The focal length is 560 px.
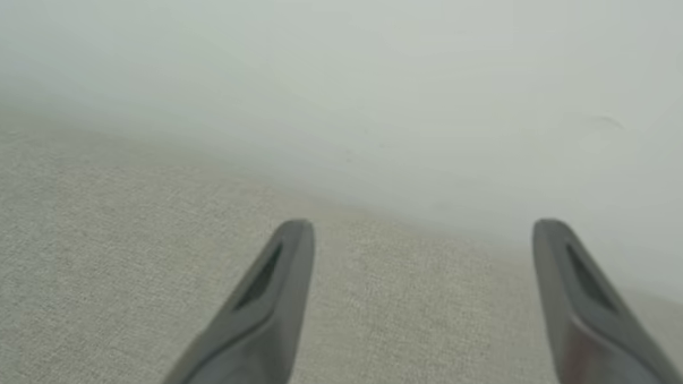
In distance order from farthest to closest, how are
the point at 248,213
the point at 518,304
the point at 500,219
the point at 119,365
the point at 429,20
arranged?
the point at 500,219 > the point at 429,20 > the point at 248,213 > the point at 518,304 > the point at 119,365

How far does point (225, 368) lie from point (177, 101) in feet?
2.238

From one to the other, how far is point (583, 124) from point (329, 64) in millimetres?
278

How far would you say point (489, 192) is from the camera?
62.0cm

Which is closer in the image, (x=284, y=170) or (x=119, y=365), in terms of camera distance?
(x=119, y=365)

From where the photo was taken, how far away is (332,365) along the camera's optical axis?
1.079ft

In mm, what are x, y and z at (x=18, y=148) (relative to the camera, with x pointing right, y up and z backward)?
(-271, 36, -505)

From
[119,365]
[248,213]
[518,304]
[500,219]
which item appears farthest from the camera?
[500,219]

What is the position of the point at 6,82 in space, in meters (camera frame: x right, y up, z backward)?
(-0.452, 0.149, -0.813)

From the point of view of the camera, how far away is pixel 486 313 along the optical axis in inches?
15.06

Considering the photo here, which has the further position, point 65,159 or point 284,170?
point 284,170

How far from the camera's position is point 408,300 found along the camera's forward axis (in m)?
0.387

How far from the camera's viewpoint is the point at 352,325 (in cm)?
35.9

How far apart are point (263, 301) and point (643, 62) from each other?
522mm

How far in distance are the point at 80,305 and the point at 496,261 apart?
0.298 meters

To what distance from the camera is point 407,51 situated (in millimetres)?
577

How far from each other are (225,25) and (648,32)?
0.439 m

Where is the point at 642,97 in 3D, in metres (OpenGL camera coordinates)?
(0.292, 0.092, -0.509)

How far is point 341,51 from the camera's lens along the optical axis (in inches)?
23.81

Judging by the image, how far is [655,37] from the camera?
0.481m

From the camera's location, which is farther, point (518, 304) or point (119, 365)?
point (518, 304)

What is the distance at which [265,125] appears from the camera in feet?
2.255

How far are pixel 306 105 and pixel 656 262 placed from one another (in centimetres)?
43.8
